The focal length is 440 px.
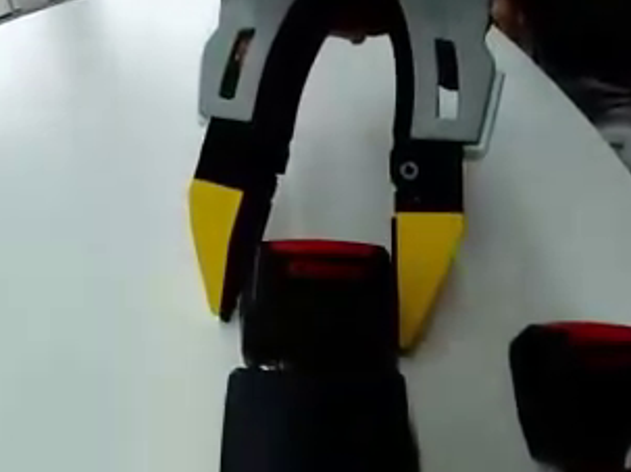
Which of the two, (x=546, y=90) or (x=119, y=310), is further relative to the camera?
(x=546, y=90)

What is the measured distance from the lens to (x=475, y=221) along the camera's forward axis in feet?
0.660

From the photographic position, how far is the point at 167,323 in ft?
0.524

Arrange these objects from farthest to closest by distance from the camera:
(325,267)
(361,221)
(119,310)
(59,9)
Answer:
(59,9) > (361,221) > (119,310) > (325,267)

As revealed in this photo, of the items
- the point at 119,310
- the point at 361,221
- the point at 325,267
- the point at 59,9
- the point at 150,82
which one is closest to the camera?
the point at 325,267

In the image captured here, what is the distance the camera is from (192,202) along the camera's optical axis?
0.149m

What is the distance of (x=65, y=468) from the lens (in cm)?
11.8

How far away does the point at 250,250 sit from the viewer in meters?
0.159

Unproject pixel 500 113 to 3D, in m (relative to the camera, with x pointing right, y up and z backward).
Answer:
(0.124, 0.087, -0.273)

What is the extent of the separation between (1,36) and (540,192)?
66.7 centimetres

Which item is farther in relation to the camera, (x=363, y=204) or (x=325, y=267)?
(x=363, y=204)

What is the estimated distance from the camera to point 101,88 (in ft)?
0.970

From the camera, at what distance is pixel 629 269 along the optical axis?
18.7 centimetres

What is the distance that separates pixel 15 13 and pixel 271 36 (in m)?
4.924

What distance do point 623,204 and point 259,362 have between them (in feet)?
0.762

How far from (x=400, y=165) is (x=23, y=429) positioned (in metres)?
0.164

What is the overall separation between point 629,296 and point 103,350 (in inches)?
9.39

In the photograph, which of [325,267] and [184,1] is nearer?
[325,267]

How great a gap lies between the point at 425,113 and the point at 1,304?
19.3 centimetres

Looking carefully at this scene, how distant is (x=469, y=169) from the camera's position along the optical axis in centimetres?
22.8

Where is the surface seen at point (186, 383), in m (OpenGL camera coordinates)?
(-0.046, -0.051, -0.144)

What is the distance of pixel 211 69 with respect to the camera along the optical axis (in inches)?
5.77

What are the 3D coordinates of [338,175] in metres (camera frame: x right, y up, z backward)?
(0.011, 0.030, -0.219)
